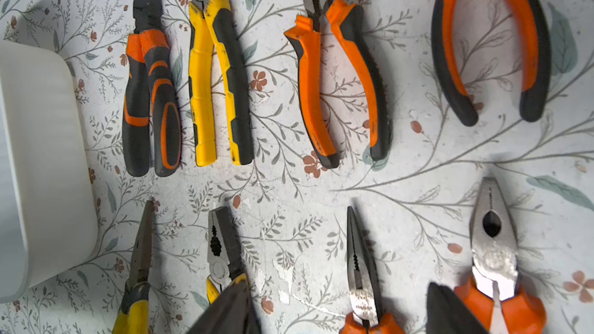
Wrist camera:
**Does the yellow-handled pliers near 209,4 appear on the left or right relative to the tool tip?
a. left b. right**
a

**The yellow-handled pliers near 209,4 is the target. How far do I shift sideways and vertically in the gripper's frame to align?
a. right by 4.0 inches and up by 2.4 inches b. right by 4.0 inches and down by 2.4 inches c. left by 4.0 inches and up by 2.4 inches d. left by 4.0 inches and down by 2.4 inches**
c

